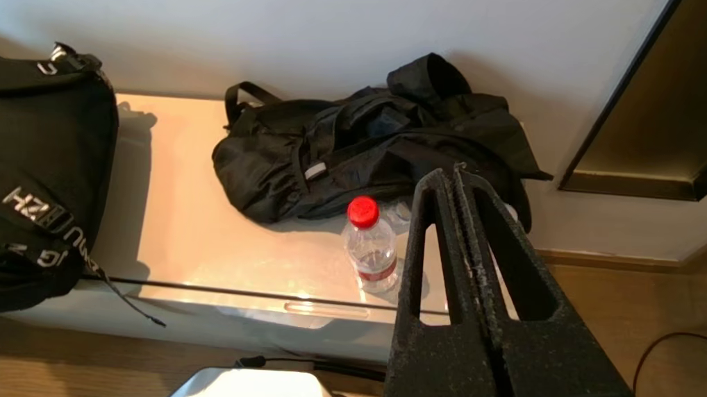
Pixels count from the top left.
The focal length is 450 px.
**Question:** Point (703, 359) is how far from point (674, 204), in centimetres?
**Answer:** 58.3

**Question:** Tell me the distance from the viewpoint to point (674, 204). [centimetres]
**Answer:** 95.2

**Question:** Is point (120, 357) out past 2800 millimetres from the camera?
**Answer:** no

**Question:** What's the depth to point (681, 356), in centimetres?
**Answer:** 120.8

